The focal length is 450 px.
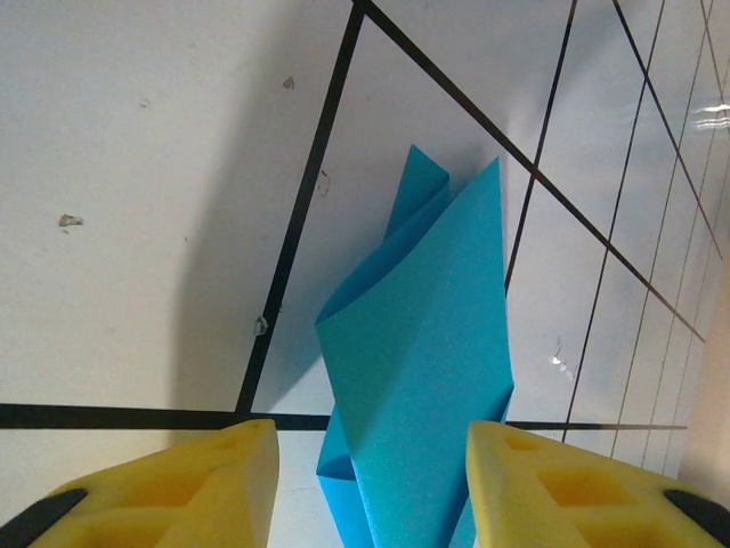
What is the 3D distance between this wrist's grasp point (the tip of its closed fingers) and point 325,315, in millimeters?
30

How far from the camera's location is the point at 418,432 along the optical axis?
128 millimetres

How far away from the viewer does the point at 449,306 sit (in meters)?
0.132

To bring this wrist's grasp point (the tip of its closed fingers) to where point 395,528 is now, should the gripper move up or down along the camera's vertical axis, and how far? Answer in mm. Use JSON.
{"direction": "down", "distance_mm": 35}

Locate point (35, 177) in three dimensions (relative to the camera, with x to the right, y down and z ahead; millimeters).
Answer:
(-49, -15, 67)

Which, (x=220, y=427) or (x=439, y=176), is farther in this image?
(x=439, y=176)

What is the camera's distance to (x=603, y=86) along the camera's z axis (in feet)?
0.694

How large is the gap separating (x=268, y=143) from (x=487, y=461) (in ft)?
0.244

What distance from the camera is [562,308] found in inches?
8.36

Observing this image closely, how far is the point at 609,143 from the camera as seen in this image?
0.227 m

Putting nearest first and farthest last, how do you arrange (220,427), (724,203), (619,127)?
1. (220,427)
2. (619,127)
3. (724,203)

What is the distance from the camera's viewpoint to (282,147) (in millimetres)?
96

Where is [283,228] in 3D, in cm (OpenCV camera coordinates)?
(-1.7, -1.0, 9.9)

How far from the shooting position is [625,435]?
326mm

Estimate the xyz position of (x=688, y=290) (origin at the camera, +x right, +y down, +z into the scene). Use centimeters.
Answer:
(30.1, 1.3, 41.3)

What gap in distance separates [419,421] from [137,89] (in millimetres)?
104

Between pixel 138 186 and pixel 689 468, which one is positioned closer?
pixel 138 186

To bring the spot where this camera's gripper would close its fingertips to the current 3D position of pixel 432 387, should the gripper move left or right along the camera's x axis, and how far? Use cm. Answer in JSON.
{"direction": "right", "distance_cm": 1.9}

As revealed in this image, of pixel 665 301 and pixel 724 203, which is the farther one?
pixel 724 203

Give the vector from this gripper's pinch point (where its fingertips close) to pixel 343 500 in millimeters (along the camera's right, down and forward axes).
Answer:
(-7, 26, 27)

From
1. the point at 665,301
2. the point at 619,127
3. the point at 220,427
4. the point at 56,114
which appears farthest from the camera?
the point at 665,301

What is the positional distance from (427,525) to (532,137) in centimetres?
14.0

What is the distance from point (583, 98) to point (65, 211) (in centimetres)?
20.5

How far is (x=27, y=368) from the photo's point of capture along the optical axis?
0.228 feet

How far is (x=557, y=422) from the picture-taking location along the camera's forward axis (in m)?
0.227

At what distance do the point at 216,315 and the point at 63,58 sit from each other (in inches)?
1.94

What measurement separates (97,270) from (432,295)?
81mm
